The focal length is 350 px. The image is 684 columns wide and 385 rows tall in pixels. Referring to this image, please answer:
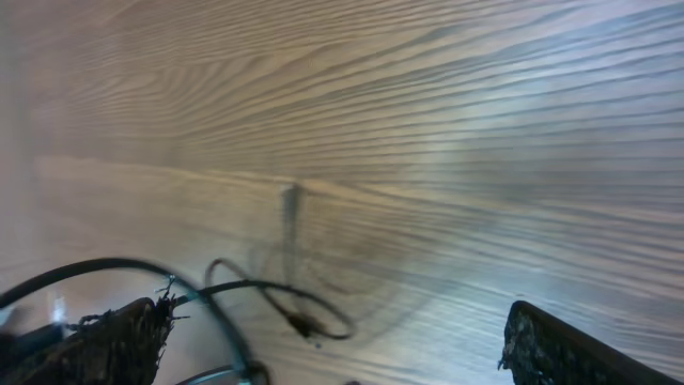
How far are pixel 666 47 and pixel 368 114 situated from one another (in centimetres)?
18.6

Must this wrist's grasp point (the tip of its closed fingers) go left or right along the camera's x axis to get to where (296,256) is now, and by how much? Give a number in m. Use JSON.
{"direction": "left", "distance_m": 0.044}

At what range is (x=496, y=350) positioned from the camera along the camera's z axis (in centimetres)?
26.6

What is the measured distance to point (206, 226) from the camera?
1.420 feet

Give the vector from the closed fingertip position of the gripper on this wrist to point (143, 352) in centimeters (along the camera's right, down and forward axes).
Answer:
(-4.8, 0.5, -1.0)

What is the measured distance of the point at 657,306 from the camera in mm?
209

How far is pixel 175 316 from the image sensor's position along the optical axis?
0.512m

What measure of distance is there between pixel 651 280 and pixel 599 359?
7.98 inches

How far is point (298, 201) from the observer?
1.136ft

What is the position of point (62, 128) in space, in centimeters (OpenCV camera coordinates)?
(-49.5, -11.0, 61.4)

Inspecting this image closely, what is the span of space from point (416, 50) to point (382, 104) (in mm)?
47

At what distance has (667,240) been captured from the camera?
7.92 inches

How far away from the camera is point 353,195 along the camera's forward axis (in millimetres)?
311

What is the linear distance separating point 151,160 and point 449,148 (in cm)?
40.6

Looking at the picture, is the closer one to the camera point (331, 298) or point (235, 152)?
point (331, 298)

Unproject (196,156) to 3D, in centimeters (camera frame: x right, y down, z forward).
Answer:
(-17.4, -4.1, 42.2)

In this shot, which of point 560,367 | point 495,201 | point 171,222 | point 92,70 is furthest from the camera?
point 92,70

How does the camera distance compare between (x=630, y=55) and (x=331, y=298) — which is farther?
(x=331, y=298)

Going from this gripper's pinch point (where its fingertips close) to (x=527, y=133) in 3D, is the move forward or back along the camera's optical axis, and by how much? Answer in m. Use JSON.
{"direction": "forward", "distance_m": 0.136}

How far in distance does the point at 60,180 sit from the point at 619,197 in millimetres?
836

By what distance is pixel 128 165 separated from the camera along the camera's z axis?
51.1cm

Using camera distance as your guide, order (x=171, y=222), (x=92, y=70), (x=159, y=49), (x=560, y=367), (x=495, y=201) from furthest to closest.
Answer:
(x=92, y=70)
(x=171, y=222)
(x=159, y=49)
(x=495, y=201)
(x=560, y=367)

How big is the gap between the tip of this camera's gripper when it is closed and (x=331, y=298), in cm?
26.1

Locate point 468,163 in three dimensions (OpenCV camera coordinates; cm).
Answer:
(9.5, -2.0, 25.4)

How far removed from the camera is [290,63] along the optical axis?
32.4 centimetres

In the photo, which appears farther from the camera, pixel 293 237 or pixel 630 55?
pixel 293 237

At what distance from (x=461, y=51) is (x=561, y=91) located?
7.0cm
